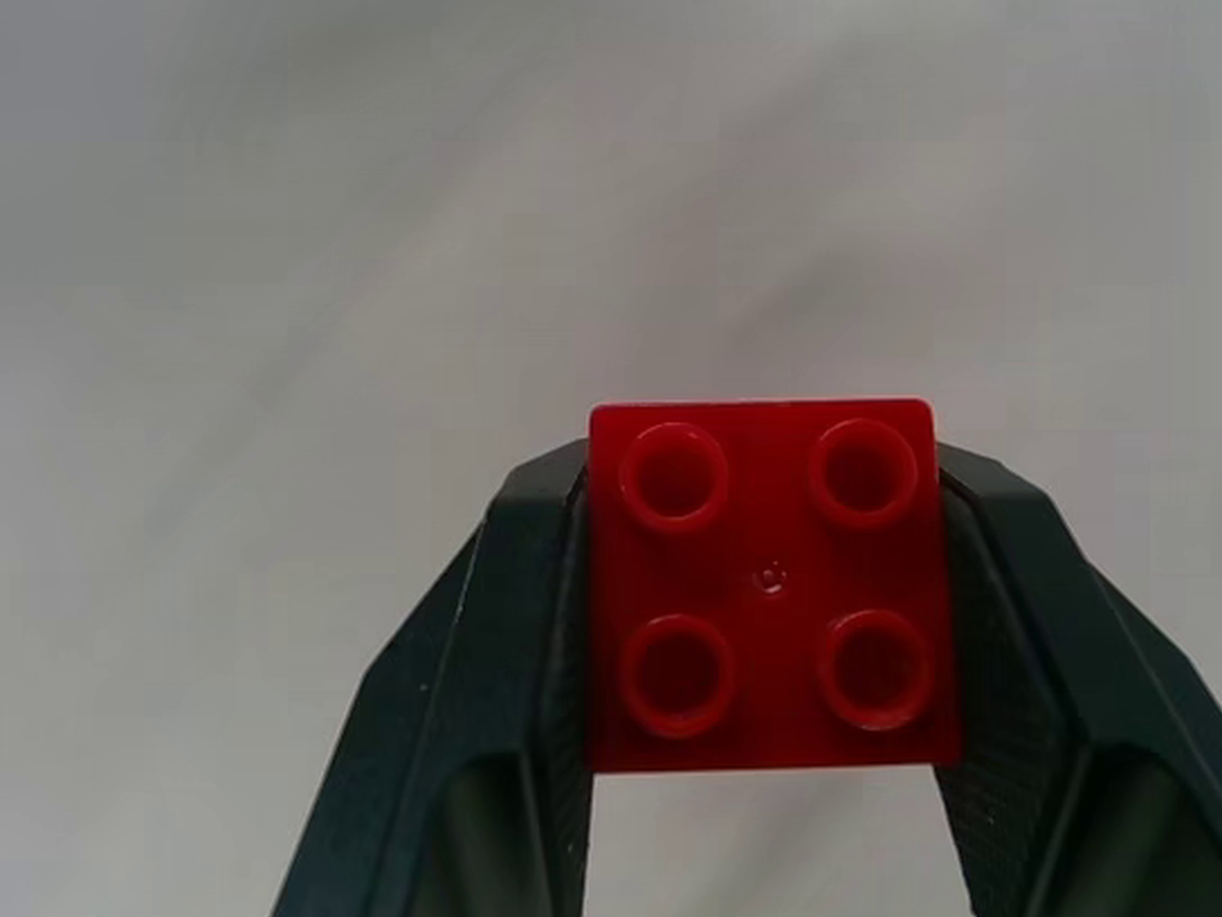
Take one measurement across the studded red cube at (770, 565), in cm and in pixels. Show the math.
True size: about 3.1 cm
Edge pixels: (767, 402), (774, 764)
Size in the image = sqrt((774 - 767)^2 + (764 - 402)^2) = 362 px
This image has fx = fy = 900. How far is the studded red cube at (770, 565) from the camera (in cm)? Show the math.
Distance from the camera = focal length * true size / size in the image = 900 * 3.1 / 362 = 7.7 cm
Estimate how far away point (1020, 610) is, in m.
0.07
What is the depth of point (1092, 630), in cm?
6.3
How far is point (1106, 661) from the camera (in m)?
0.06
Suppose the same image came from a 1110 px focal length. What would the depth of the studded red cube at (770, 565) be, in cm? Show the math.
Distance from the camera = focal length * true size / size in the image = 1110 * 3.1 / 362 = 9.5 cm
